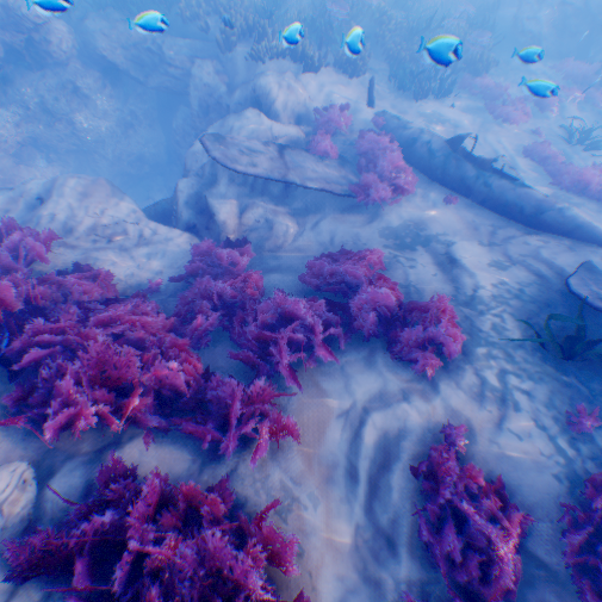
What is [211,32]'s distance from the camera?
537 inches

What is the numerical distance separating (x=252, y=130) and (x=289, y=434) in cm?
886

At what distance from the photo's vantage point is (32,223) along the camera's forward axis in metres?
8.29

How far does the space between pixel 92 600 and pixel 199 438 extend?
66.6 inches

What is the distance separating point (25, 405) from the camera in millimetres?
4130

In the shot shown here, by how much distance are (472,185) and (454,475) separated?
787 cm

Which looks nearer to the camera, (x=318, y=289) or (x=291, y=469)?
(x=291, y=469)

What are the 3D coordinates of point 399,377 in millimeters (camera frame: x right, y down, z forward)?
(1322, 1016, 5229)

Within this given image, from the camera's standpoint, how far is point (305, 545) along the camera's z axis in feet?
12.5

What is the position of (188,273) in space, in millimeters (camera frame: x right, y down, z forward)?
(-2217, -553, 7415)

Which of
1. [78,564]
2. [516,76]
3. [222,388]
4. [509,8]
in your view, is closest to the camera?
[78,564]

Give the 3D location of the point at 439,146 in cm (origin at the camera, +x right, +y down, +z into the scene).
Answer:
(381, -431, 1056)

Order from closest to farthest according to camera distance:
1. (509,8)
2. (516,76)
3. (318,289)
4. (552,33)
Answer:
1. (318,289)
2. (516,76)
3. (552,33)
4. (509,8)

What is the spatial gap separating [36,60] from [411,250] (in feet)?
46.1

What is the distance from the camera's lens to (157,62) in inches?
518

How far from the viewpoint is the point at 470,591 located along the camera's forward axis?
150 inches

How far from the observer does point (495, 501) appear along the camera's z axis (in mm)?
4138

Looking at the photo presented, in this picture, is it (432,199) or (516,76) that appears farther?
(516,76)

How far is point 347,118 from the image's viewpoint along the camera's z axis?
38.7ft

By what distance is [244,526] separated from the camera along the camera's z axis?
3.67 m

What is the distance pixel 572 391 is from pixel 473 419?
4.65 feet

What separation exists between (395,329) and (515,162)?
33.4ft

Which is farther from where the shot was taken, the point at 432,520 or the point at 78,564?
the point at 432,520
